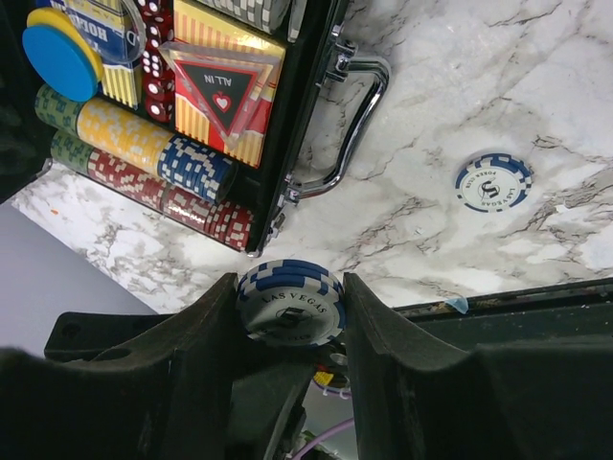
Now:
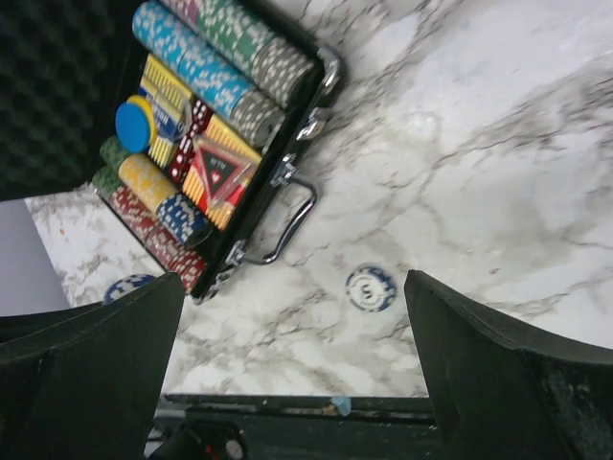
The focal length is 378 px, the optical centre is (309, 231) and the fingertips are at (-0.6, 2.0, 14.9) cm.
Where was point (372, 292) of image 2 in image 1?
[499, 187]
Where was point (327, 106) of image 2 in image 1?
out of view
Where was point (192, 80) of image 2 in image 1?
out of view
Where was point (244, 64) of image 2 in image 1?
out of view
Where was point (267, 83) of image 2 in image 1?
out of view
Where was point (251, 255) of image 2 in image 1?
[308, 186]
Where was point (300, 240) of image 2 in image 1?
[369, 144]
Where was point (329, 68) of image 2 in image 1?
out of view
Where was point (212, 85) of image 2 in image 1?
out of view
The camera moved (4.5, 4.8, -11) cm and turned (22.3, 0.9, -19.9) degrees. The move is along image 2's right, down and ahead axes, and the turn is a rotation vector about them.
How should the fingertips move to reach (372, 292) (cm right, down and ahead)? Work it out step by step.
Match in image 1: (499, 187)
Lens distortion: small
Corrected for the turn = (499, 187) rotated by (-22.3, -0.9, 19.9) degrees = (481, 406)
Parallax in y = 406 − 292 = 114 px
Pixels from centre = 406 − 231 = 175 px
Depth = (focal length × move down − pixels from centre × move ahead) ÷ parallax = (378 × 4.8 − 175 × (-11)) ÷ 114 = (1814.4 − (-1925)) ÷ 114 = 3739.4 ÷ 114 = 32.8 cm
Right of the camera = (x − centre x) × depth ÷ focal length = (372 − 309) × 32.8 ÷ 378 = 5.5 cm
Down from the camera = (y − centre y) × depth ÷ focal length = (292 − 231) × 32.8 ÷ 378 = 5.3 cm
Offset = (right, down, depth) − fingertips = (5.5, 5.3, 32.8) − (-0.6, 2.0, 14.9) = (6.1, 3.3, 17.9) cm
Is that point where the fingertips would close? no
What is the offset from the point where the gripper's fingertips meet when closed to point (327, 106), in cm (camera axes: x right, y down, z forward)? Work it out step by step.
Match in image 1: out of view, so can't triangulate
Depth ≈ 29.6 cm
Right of the camera = (x − centre x) × depth ÷ focal length = (327 − 309) × 29.6 ÷ 378 = 1.4 cm
Down from the camera = (y − centre y) × depth ÷ focal length = (106 − 231) × 29.6 ÷ 378 = -9.8 cm
Offset = (right, down, depth) − fingertips = (1.4, -9.8, 29.6) − (-0.6, 2.0, 14.9) = (2.0, -11.8, 14.7) cm
Is that point where the fingertips would close? no
